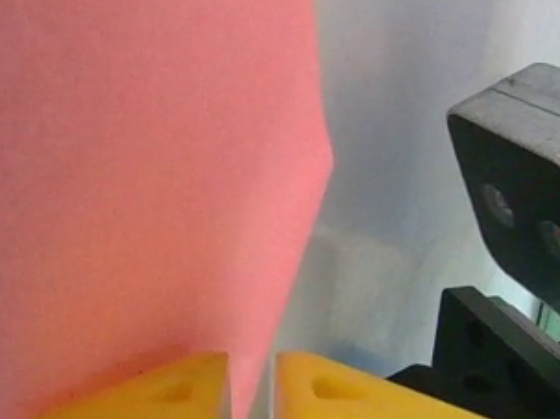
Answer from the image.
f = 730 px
Q: How far back from the lens is pixel (326, 78)? Reply in plain English.
A: Around 141 millimeters.
Q: Does pixel (228, 32) lie farther from the camera than pixel (407, 261)?
A: no
Q: Tell me the distance between the broad folded panel at (56, 47) and pixel (326, 78). Reply in plain English.
A: About 73 millimeters, straight-line.
Q: Is the gap between the camera and the broad folded panel at (56, 47) smaller than 30 millimeters?
A: no
Q: Depth of pixel (553, 45) from the viewer? Reply in plain English.
A: The camera is 313 millimeters from pixel (553, 45).
